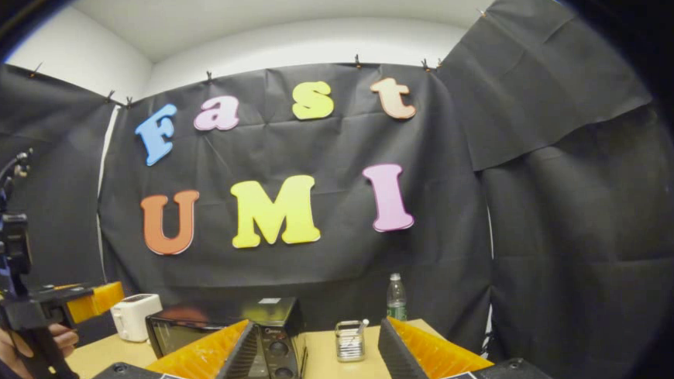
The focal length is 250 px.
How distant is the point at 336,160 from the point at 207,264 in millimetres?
754

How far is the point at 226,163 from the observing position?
3.476 ft

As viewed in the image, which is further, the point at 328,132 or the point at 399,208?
the point at 328,132

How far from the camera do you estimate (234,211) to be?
3.256 ft

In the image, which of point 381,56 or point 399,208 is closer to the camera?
point 399,208

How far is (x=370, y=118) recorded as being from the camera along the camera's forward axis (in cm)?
113.4

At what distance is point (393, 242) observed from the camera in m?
0.949

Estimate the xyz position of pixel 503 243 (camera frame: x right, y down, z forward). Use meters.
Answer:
(0.690, 0.214, 0.827)

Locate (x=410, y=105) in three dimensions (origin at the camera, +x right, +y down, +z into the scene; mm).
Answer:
(380, -500, 1180)

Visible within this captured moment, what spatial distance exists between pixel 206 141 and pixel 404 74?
114.1 cm

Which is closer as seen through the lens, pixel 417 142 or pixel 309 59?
pixel 417 142

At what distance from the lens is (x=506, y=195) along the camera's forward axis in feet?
2.716

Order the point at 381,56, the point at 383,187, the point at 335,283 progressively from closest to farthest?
the point at 335,283 → the point at 383,187 → the point at 381,56

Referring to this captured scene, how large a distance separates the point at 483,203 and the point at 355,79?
0.948 metres

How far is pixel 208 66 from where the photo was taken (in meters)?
1.492

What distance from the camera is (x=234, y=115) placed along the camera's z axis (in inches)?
44.80

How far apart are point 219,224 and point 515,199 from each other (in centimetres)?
121.5

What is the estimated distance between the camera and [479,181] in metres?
0.998

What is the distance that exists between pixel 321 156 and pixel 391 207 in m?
0.394

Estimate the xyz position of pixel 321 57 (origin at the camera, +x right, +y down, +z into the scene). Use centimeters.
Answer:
(-6.7, -93.4, 132.6)

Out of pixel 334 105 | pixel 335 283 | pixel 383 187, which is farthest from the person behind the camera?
pixel 334 105

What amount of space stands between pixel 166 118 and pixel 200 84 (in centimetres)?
30.3

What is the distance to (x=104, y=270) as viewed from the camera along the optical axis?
2.580 feet
